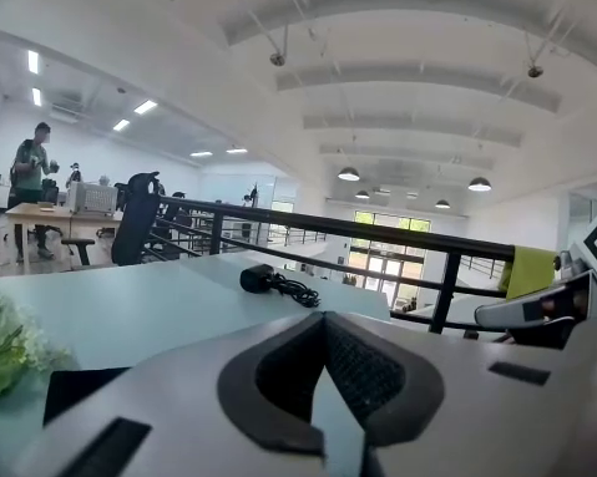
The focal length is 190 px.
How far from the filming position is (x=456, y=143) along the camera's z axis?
3366 mm

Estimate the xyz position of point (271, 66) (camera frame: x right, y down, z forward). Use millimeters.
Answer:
(-578, -3069, 2606)

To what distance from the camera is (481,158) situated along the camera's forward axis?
11.360ft

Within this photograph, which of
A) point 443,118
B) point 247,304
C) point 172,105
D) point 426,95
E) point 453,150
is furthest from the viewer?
point 453,150

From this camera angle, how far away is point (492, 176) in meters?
3.690

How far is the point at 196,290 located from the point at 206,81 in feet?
9.870

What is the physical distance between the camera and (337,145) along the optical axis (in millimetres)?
5176

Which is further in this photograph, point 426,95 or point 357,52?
point 426,95

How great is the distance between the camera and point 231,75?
7.703ft

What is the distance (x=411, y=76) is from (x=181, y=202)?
3.784 metres

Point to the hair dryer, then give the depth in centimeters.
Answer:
(258, 278), 53.9 centimeters

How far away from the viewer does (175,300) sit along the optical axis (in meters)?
0.417

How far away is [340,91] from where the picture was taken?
119.97 inches

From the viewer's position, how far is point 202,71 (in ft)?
6.325

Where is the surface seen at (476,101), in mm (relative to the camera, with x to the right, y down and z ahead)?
(3330, -2569, 2069)

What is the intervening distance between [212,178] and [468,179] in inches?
323.78

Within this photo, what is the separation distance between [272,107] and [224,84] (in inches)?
51.60

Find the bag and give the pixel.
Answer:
(81,395)
